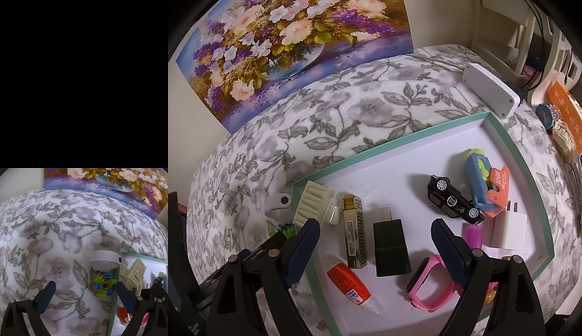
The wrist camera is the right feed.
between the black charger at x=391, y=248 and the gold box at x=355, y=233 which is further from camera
Probably the gold box.
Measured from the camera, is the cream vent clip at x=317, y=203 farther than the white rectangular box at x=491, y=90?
No.
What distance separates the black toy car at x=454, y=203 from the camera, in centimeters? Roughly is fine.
Estimated at 14 cm.
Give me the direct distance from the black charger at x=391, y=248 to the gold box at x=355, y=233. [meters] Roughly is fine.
About 0.04 m, straight-line.
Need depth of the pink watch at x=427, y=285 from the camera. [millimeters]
It's roughly 137 mm from the lens.
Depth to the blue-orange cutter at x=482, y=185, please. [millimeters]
It's 127 mm away.
